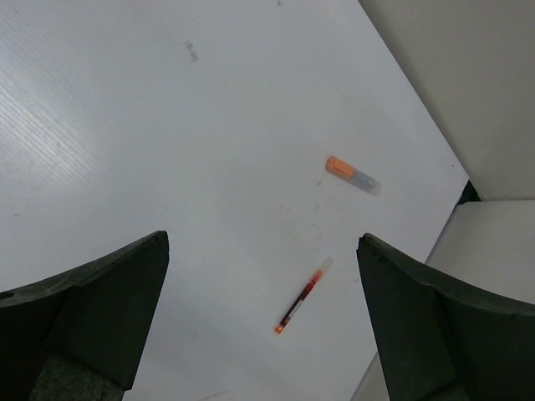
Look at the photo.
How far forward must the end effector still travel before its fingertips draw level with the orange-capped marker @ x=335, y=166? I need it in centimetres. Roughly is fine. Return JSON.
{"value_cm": 29}
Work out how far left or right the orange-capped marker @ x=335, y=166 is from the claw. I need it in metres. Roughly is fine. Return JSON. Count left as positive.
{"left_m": -0.10}
